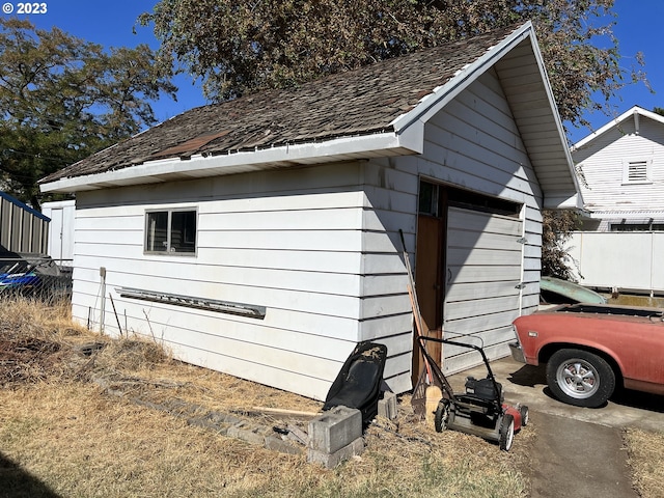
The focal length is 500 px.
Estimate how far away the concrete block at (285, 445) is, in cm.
419.1
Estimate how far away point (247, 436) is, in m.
4.43
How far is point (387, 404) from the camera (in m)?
4.90
